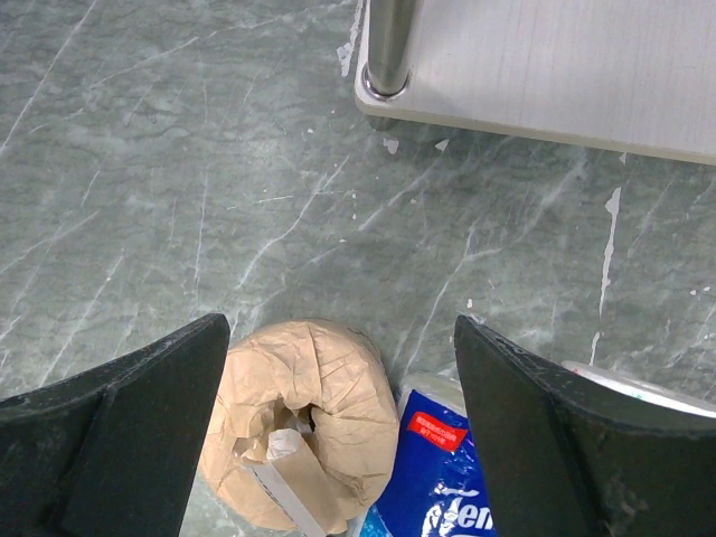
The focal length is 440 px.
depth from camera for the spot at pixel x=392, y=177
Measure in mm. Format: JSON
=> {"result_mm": 338}
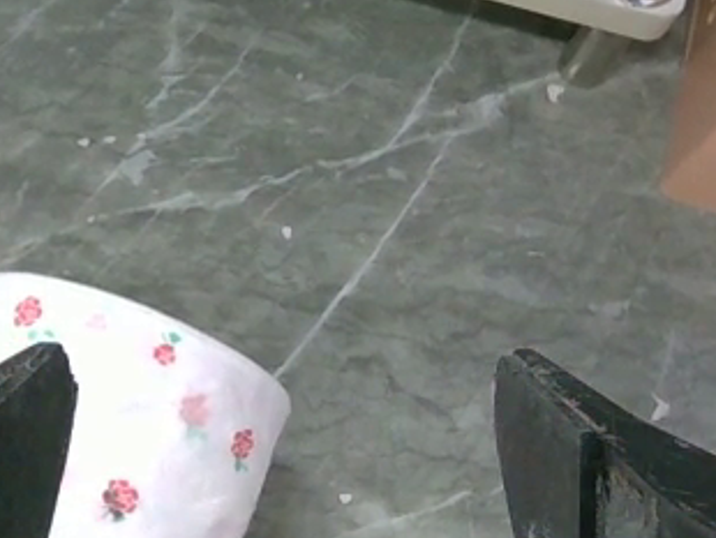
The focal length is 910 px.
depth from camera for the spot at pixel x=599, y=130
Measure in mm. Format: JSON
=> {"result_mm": 409}
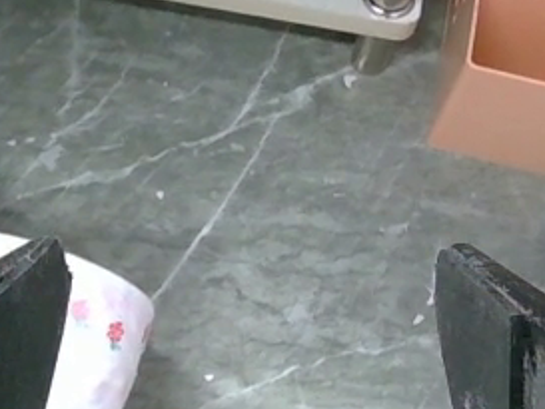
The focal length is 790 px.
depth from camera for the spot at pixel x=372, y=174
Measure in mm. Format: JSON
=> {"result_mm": 469}
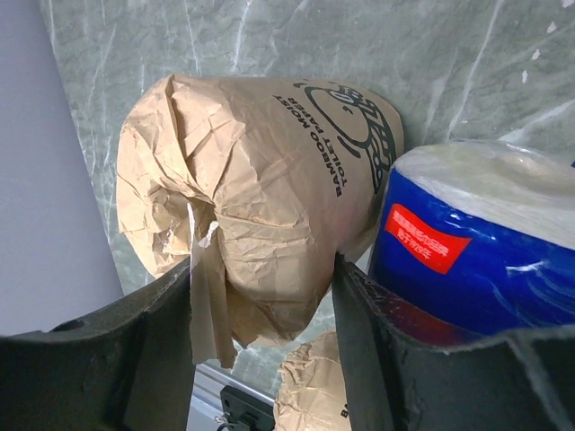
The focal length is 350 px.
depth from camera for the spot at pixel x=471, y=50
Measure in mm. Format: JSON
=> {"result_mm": 163}
